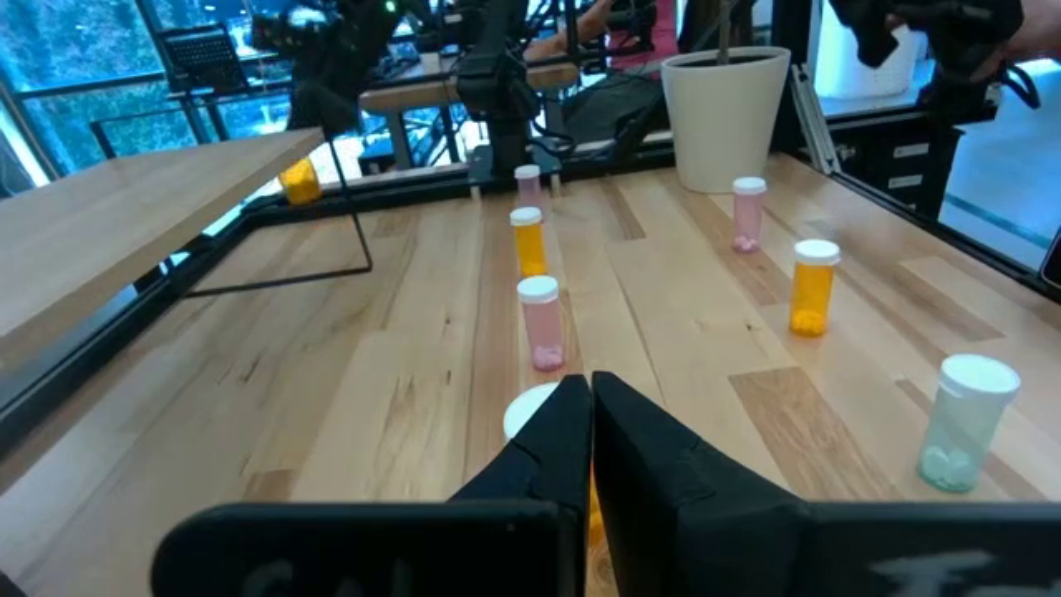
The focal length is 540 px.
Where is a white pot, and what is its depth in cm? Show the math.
Location: (723, 98)
Opposite edges: (726, 65), (726, 191)
Size in the image = 191 − 65 = 126 px
Actual size ≈ 13.6 cm
Distance from the camera = focal length × actual size / size in the image = 540 × 13.6 / 126 = 58.3 cm
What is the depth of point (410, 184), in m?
0.76
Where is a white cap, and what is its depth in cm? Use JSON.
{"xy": [816, 251], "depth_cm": 33.8}
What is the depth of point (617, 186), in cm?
68.4
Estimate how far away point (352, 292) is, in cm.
51.8
